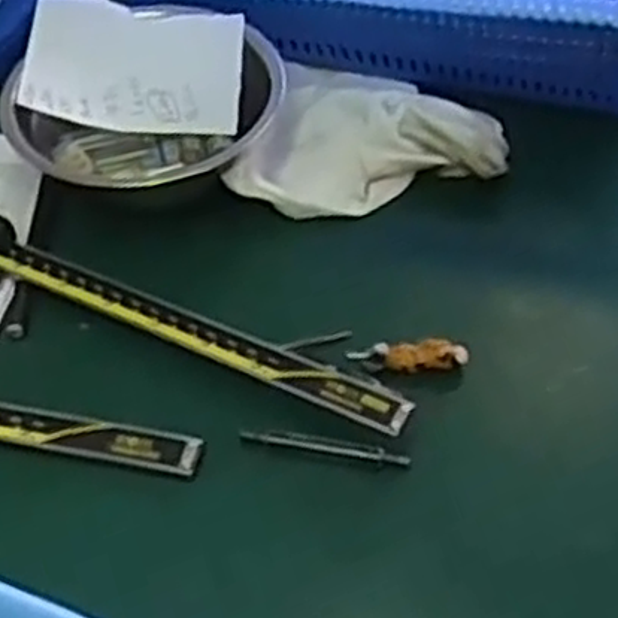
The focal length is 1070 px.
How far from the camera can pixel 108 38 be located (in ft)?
1.733

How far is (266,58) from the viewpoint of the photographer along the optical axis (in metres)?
0.525

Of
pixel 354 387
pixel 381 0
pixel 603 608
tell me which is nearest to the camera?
pixel 603 608

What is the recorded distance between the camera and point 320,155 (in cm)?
52.0

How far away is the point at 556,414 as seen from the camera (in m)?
0.430

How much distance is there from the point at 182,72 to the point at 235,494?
215 millimetres

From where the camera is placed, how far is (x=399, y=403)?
1.375 feet

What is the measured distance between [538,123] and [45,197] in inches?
9.61

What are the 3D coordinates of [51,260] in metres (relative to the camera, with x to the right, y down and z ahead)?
(-0.114, -0.022, 0.491)

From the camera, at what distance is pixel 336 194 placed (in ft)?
1.667

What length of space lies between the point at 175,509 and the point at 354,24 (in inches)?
10.20

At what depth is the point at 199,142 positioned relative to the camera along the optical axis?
1.690 feet

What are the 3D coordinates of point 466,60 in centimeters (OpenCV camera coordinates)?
(7.9, -12.6, 52.9)

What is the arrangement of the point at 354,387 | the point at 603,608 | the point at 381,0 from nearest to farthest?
the point at 603,608, the point at 354,387, the point at 381,0

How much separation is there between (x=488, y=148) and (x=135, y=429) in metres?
0.208

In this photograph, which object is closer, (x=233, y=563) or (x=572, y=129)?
(x=233, y=563)

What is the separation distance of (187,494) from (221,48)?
22.4 centimetres

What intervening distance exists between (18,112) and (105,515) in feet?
0.653

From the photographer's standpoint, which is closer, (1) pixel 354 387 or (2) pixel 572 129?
(1) pixel 354 387

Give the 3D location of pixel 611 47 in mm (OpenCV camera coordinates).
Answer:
(143, -124, 490)

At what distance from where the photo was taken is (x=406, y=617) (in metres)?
0.408

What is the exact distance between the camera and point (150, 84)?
52.3 centimetres

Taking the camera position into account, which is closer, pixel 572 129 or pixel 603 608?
pixel 603 608
